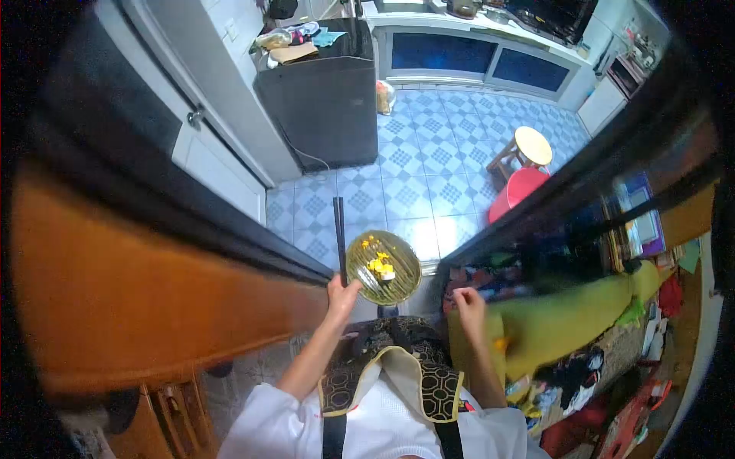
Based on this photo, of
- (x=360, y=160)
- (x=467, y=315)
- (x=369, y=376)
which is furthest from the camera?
(x=360, y=160)

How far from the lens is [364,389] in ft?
0.839

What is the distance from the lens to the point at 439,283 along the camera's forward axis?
1.334 meters

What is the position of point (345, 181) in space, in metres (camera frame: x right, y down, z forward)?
(-0.176, -0.369, 1.548)

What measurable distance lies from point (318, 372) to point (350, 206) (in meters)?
1.226

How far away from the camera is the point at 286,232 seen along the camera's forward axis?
1.449m

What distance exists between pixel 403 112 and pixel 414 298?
4.492ft

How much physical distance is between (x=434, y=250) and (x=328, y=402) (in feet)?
4.119

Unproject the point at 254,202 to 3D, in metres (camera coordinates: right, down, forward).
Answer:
(-0.777, -0.223, 1.418)

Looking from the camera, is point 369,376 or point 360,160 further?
point 360,160

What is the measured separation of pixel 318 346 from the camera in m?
0.407

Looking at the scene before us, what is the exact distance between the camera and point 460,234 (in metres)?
1.457

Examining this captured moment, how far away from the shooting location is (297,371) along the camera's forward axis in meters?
0.383

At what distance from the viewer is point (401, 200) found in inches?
59.34

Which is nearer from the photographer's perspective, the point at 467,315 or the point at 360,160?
the point at 467,315

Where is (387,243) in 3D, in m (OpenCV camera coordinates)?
(0.037, 0.017, 0.535)

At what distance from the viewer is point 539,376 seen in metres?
0.775

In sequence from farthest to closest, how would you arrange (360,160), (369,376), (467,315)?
(360,160), (467,315), (369,376)

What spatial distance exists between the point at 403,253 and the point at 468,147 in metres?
1.407

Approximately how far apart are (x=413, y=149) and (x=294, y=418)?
5.366 feet

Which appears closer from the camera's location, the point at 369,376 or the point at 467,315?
the point at 369,376

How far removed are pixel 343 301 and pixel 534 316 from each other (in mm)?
1559

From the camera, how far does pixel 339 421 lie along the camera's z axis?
0.221 meters
